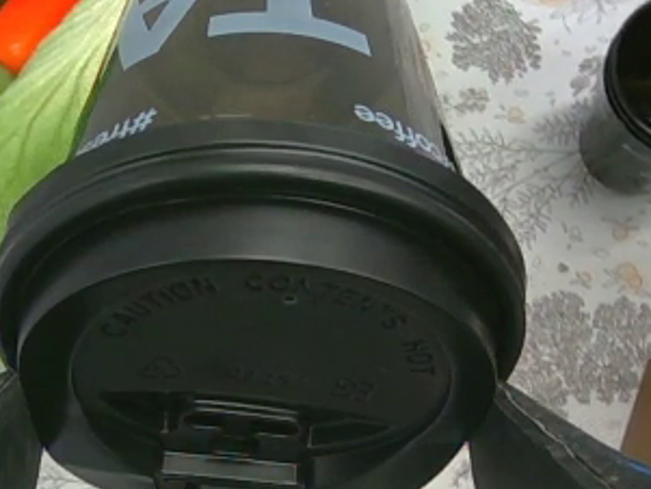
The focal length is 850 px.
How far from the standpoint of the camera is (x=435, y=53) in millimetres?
553

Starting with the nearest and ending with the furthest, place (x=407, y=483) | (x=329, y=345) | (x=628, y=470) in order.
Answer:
(x=628, y=470), (x=329, y=345), (x=407, y=483)

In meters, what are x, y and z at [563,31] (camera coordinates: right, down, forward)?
(0.150, -0.135, 0.558)

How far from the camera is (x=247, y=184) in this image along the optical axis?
0.111 m

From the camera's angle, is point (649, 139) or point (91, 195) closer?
point (91, 195)

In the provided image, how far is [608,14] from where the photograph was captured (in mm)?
561

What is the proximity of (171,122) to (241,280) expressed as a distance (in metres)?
0.028

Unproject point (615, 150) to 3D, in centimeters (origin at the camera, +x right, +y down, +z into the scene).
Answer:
(15.5, -5.0, 47.0)

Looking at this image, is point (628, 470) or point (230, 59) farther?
point (230, 59)

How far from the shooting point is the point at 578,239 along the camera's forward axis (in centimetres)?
52.0

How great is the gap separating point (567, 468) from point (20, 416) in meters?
0.081

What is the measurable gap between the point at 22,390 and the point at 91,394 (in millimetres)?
11

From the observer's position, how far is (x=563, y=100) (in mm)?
545

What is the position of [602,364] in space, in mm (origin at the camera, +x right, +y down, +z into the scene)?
(160, 70, 499)

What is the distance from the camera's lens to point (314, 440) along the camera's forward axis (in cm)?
14.7

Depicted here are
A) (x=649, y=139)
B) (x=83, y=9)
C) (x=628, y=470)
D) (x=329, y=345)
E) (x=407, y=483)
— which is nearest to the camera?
(x=628, y=470)

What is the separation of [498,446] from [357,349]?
1.07 inches

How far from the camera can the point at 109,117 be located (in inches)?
5.28

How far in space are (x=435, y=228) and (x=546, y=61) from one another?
1.522 feet

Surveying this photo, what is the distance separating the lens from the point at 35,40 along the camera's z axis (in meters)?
0.432

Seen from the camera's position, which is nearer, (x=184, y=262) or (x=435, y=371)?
(x=184, y=262)

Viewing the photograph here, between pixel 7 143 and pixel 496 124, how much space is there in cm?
30.2

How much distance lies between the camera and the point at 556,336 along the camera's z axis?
1.651 feet
